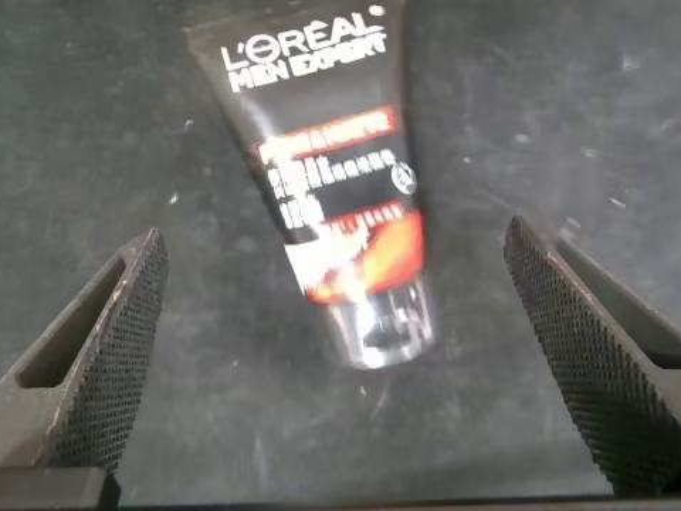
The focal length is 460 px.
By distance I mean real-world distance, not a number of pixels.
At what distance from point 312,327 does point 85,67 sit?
0.446ft

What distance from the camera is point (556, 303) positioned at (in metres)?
0.101

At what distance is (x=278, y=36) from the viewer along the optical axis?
153mm

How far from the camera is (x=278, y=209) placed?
158 mm

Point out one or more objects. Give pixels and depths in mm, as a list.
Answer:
- black tube [322, 185]: 154 mm

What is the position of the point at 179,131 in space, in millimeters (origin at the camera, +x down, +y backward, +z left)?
(-45, -161, 58)

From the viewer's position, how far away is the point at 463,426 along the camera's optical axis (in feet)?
0.851

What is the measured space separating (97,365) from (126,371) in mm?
14

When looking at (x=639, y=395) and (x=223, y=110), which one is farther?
(x=223, y=110)

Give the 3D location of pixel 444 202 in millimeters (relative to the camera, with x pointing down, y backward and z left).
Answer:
(-23, -199, -44)

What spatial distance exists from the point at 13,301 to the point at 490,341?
21.6 cm

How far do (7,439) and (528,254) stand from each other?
0.355 feet

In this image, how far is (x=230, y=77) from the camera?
5.94 inches

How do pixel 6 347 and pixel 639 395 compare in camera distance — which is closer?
pixel 639 395

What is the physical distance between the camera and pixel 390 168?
158 millimetres

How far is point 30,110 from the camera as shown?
0.145 meters

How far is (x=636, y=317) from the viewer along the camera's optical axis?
0.089m

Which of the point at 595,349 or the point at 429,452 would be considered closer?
the point at 595,349
